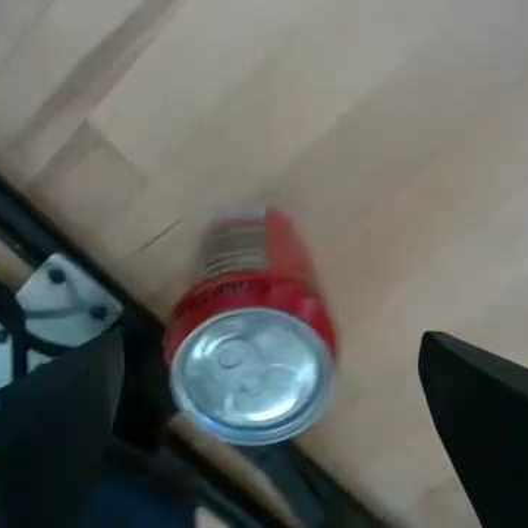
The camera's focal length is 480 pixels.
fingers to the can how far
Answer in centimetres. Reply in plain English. Estimated at 4.7 centimeters.
